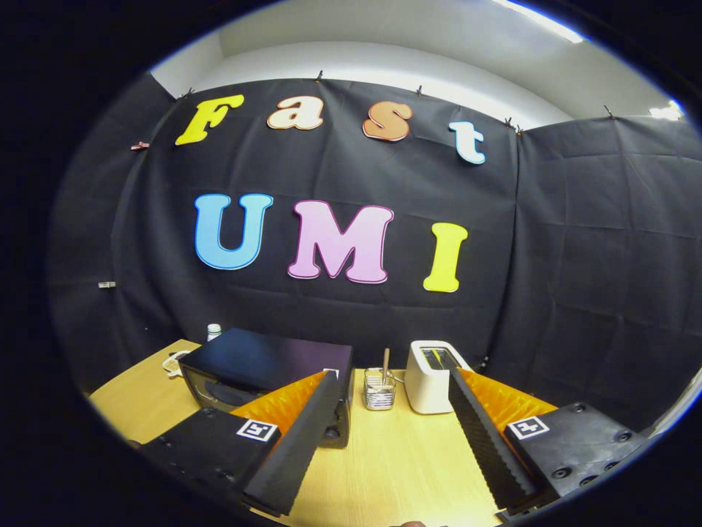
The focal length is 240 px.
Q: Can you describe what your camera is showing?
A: A fisheye view shows two gripper fingers over a light wooden table holding a black boxy appliance, a small wire holder and a white toaster, with colourful letters spelling 'Fast UMI' on a black cloth behind.
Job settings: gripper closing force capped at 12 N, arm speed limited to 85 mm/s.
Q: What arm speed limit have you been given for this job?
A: 85 mm/s.
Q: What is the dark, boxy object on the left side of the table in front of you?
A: It looks like a black countertop oven or microwave.
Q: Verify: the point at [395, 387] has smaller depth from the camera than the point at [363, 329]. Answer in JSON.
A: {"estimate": true}
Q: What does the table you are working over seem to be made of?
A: It seems to be made of light-coloured wood or a wood-look laminate.
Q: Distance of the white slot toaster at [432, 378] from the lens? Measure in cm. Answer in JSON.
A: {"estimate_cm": 45.2}
